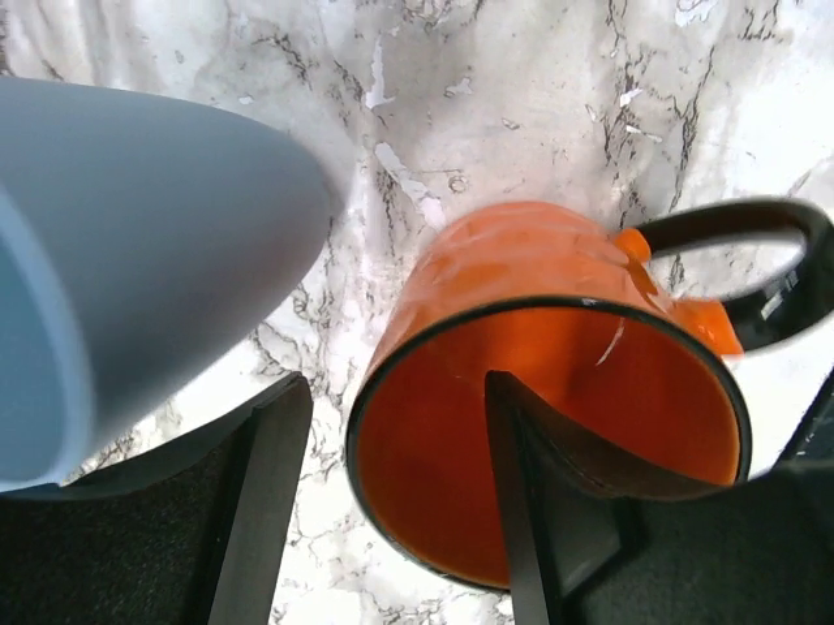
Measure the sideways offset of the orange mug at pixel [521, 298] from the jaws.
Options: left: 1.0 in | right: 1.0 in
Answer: right: 1.0 in
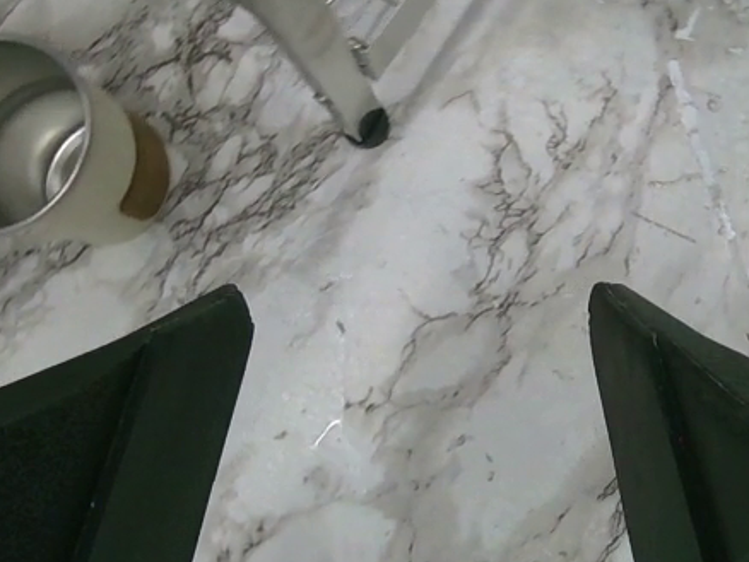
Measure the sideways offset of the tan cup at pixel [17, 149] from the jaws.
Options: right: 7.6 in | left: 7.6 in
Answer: left: 7.6 in
